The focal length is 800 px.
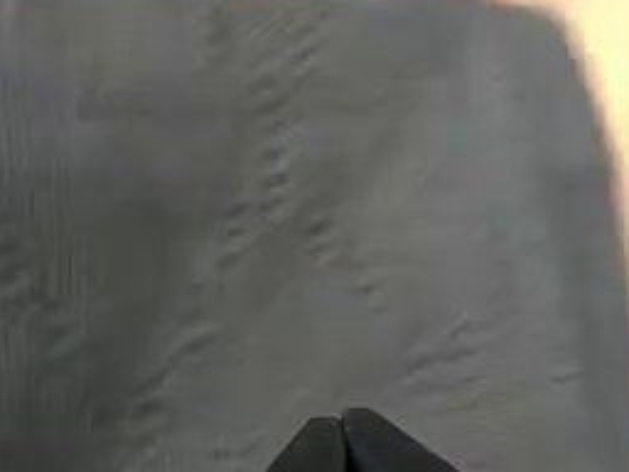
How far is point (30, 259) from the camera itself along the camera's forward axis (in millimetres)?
177

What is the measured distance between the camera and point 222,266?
18.8cm

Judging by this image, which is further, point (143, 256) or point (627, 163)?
point (627, 163)

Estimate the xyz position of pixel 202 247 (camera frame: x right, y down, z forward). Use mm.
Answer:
(-27, 3, 189)

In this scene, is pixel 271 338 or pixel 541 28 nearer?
pixel 271 338

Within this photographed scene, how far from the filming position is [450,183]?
0.689 ft

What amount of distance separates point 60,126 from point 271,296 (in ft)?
0.214

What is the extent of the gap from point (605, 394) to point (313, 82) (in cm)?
10.8

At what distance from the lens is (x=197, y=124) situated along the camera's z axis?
201 millimetres

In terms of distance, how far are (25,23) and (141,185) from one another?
0.054 m

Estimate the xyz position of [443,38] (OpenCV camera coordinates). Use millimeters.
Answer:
(36, -55, 232)

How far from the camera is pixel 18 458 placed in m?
0.159

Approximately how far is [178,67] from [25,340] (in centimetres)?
8.0

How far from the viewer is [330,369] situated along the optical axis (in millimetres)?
183

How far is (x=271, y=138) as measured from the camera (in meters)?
0.203

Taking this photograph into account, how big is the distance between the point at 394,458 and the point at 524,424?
0.364ft

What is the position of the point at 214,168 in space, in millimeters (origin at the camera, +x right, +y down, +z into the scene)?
(-25, -16, 197)

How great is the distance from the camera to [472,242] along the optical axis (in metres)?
0.205

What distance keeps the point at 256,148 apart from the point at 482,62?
2.88 inches

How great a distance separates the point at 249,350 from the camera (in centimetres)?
18.1
